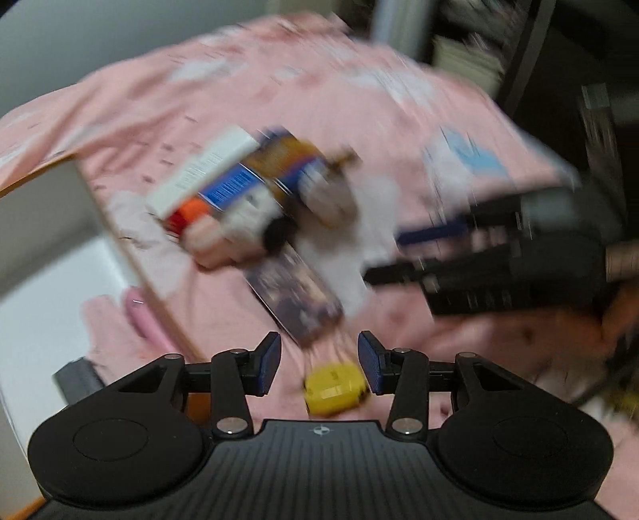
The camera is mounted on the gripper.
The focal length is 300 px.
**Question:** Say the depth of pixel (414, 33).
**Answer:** 1.549 m

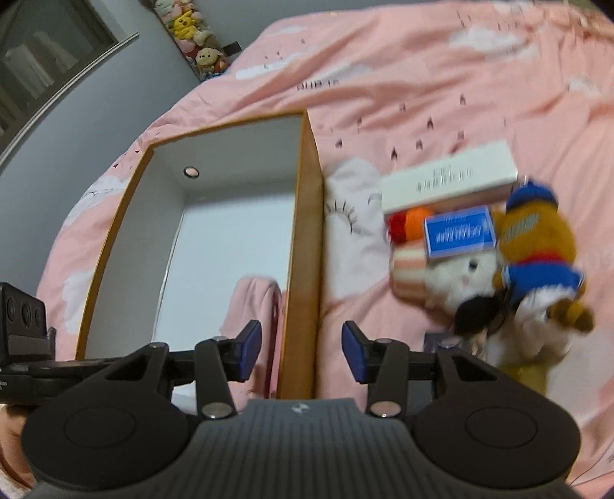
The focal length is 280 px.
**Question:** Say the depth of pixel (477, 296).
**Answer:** 0.196 m

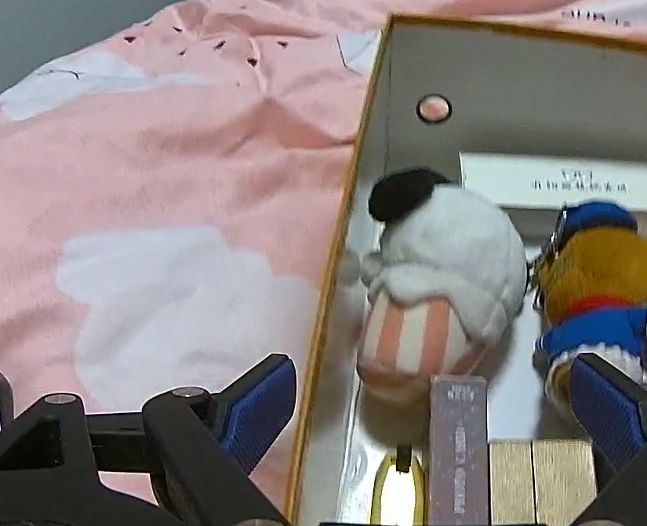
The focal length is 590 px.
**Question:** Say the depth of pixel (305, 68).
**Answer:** 0.481 m

